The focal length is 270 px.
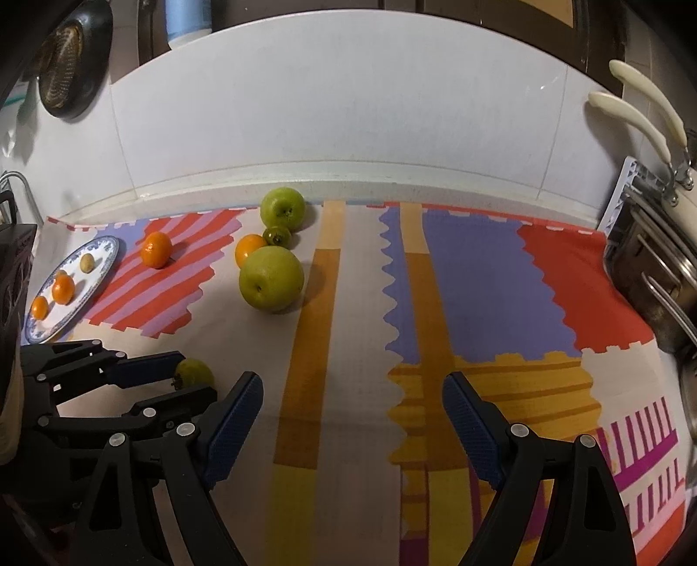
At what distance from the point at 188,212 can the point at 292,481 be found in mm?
348

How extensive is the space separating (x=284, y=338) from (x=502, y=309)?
0.181 meters

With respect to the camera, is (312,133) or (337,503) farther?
(312,133)

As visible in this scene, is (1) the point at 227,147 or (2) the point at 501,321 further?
(1) the point at 227,147

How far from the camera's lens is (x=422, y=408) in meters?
0.152

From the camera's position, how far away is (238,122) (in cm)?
23.9

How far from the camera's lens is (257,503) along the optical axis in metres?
0.110

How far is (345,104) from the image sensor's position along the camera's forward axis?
0.744ft

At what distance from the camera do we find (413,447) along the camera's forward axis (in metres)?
0.135

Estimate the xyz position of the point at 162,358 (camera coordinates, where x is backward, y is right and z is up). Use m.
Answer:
(-0.137, -0.121, -0.038)

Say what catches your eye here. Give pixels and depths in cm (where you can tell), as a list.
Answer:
- blue-and-white plate [101, 261]
- white tiled wall [331, 117]: 23.9 cm

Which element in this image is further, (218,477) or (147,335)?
(147,335)

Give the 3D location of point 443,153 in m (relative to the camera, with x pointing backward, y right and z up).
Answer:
(-0.259, 0.103, 0.166)

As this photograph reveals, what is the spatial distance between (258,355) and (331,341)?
5.3 cm

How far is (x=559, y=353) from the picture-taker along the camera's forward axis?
0.174 m

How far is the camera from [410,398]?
0.157 meters

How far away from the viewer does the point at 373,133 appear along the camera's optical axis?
250mm

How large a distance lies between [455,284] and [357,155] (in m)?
0.177
